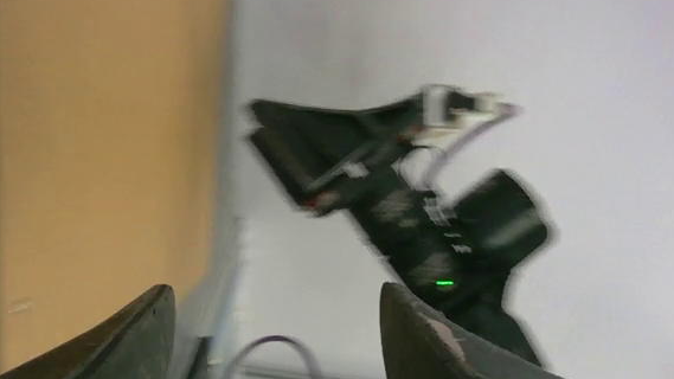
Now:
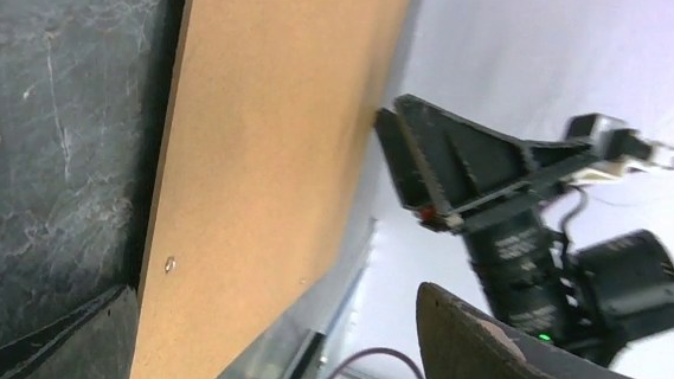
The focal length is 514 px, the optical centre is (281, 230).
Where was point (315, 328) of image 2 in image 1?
[198, 333]
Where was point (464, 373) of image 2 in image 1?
on the gripper
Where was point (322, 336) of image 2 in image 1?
[208, 340]
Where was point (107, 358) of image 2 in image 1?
on the gripper
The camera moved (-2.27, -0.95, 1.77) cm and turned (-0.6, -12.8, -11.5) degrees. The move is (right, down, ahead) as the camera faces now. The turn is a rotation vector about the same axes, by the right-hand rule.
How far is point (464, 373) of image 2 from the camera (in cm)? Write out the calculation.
Same point in image 1: it moves with the camera, so can't triangulate
Estimated depth ≈ 10.7 cm
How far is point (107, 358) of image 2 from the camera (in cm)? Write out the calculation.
Same point in image 1: it moves with the camera, so can't triangulate
Estimated depth ≈ 11.8 cm
